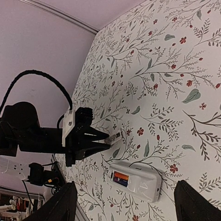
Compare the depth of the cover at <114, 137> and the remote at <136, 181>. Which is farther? The cover
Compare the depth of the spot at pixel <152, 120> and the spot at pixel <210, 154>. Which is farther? The spot at pixel <152, 120>
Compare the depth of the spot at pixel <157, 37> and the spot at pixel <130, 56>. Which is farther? The spot at pixel <130, 56>
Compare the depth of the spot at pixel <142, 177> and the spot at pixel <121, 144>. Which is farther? The spot at pixel <121, 144>
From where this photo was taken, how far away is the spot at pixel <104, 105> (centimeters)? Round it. 46 centimetres
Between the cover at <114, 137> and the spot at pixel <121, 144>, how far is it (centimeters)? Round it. 4 centimetres
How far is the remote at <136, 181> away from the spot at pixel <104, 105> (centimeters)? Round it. 26 centimetres
